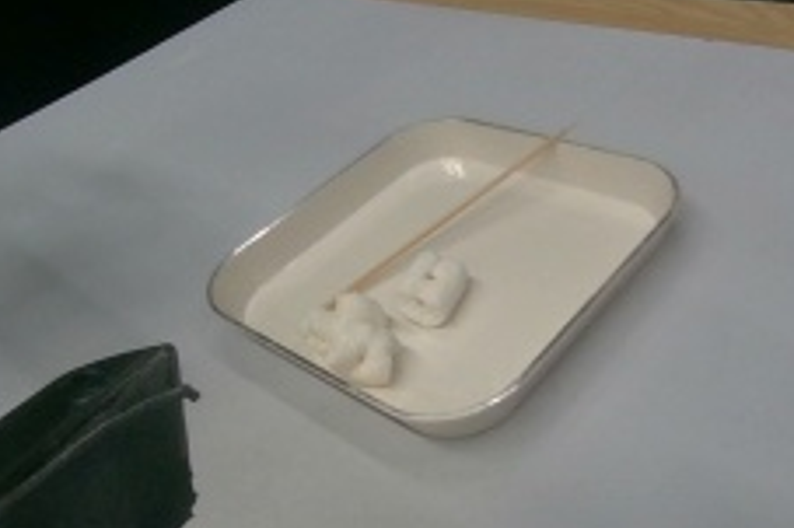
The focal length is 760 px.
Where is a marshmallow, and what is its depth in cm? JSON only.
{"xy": [435, 281], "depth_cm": 28.7}
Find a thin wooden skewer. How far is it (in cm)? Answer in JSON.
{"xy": [372, 274], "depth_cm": 31.5}
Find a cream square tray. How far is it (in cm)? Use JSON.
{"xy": [557, 232], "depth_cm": 30.9}
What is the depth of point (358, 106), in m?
0.43
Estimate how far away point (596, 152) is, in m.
0.31
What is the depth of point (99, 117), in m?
0.50
